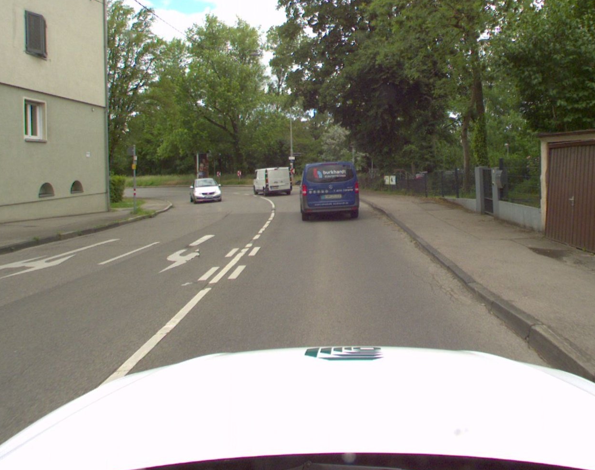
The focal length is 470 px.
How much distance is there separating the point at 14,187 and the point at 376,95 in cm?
1677

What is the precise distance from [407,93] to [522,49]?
61.0 ft

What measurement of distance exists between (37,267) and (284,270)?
494cm

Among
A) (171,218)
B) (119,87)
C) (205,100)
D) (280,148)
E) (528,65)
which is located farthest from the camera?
(280,148)

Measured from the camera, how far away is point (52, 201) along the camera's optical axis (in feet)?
60.5

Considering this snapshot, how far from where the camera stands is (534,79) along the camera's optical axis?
8484 millimetres

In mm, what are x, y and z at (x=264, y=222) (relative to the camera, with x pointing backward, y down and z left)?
(-14928, -416, 960)

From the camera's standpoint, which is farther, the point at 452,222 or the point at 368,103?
the point at 368,103

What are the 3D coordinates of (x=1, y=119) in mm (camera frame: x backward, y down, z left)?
(-15415, -3728, 9393)

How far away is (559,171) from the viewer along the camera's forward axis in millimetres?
8552

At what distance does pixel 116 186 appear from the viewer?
30.7 meters

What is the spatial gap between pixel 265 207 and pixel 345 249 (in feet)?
40.0

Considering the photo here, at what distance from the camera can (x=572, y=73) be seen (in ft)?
29.6

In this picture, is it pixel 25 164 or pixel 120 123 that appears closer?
pixel 25 164

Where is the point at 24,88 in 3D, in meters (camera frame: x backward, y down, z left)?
(-16.35, -5.05, 9.29)

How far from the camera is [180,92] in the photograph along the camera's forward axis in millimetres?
49468

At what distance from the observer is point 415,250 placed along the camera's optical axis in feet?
28.4

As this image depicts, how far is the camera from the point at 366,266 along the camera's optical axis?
7.46m

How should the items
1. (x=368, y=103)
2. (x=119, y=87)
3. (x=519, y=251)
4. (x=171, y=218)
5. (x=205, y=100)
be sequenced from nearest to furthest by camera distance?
(x=519, y=251) < (x=171, y=218) < (x=368, y=103) < (x=119, y=87) < (x=205, y=100)

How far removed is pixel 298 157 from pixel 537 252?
47.4 meters

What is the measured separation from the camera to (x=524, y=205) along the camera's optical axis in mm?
10264

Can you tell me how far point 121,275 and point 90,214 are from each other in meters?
13.5

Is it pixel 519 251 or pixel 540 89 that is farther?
pixel 540 89
